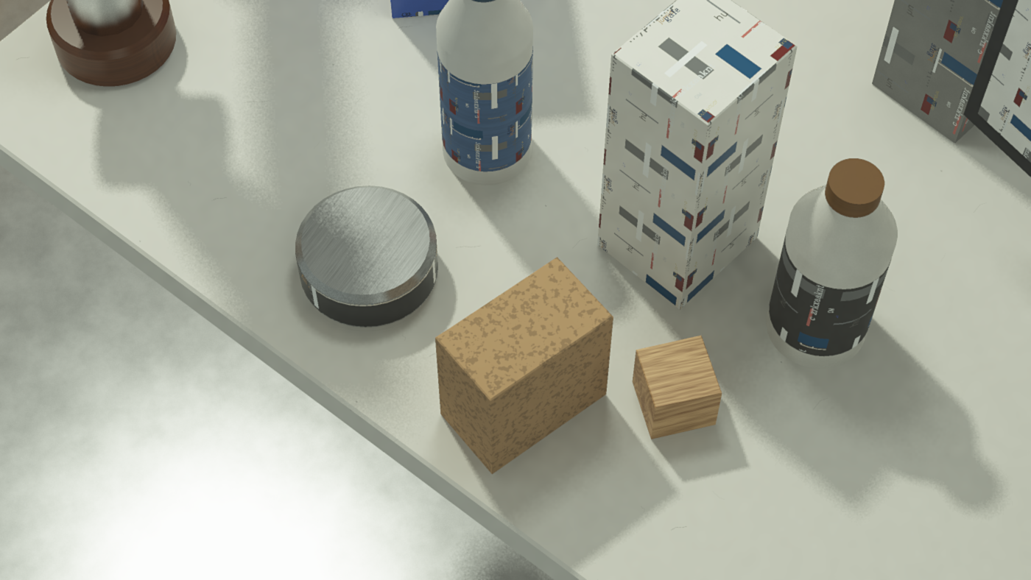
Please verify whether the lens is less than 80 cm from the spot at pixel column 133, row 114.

Nope.

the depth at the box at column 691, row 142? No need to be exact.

Close to 97 cm.

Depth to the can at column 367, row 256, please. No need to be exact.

Around 109 cm.

